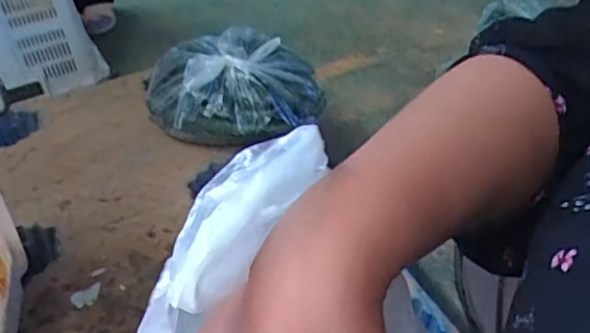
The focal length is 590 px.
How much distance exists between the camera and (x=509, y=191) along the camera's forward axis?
284 millimetres

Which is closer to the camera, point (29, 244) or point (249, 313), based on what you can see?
point (249, 313)

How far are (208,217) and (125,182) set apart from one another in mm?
904

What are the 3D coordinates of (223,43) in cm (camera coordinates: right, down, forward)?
(-13.2, -22.7, 109.3)

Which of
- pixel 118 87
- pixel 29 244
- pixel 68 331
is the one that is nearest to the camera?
pixel 68 331

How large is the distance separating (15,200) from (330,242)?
3.170 ft

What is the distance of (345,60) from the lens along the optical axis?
5.349ft

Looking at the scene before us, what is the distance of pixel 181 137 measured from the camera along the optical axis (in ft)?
3.786

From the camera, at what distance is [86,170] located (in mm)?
1097

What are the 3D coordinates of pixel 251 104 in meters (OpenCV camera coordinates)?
(-0.077, -0.109, 1.043)

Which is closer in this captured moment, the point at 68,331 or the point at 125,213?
the point at 68,331

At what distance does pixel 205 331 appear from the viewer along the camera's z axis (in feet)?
0.744

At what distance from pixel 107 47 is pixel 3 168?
0.782 meters

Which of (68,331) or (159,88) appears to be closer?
(68,331)

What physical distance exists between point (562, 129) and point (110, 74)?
57.85 inches

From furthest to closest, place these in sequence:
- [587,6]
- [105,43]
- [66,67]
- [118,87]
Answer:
[105,43] > [66,67] > [118,87] > [587,6]

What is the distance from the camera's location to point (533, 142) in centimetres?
27.6

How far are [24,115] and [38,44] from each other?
0.280m

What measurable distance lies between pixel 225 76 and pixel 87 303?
442mm

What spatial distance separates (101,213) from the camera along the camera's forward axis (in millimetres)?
1025

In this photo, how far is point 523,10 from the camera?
4.249 ft

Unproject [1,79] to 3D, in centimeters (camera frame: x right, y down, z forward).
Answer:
(-74.0, -21.9, 148.9)

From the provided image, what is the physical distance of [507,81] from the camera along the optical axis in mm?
266
